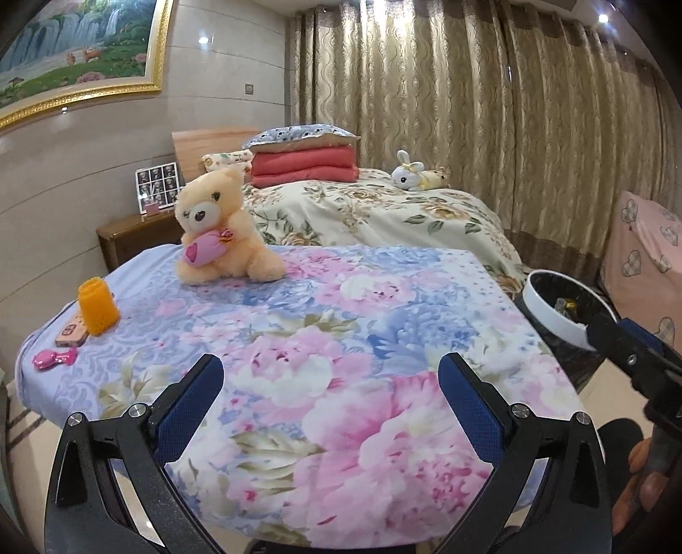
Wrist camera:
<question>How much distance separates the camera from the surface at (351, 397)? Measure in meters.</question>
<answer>0.228</answer>
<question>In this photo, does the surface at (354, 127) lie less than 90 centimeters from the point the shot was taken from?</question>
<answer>Nope</answer>
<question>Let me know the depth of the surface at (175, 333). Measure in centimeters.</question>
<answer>30.8</answer>
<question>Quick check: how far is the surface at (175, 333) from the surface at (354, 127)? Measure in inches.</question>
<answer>80.0</answer>
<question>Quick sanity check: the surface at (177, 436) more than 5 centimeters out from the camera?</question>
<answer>Yep</answer>
